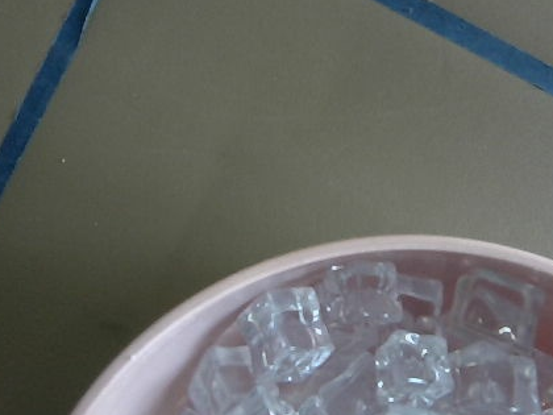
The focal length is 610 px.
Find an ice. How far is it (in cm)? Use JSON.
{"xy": [283, 330], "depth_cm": 19.1}
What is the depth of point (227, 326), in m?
0.199
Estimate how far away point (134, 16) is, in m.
0.245
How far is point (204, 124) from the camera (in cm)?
24.7
